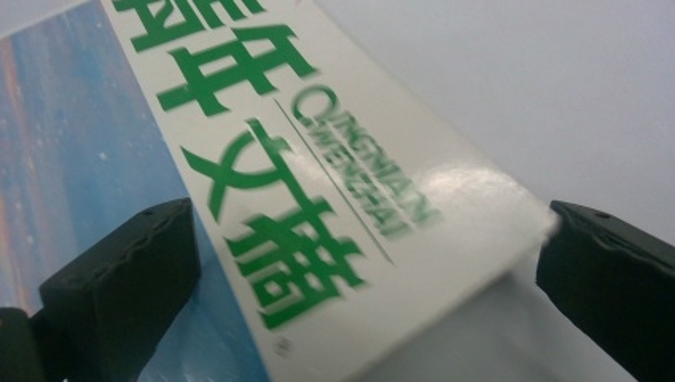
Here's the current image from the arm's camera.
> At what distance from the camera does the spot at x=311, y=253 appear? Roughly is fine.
9 centimeters
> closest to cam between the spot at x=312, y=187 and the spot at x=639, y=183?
The spot at x=312, y=187
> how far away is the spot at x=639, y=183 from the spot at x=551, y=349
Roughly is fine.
6 centimeters
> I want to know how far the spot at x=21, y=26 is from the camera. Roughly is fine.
17 centimeters
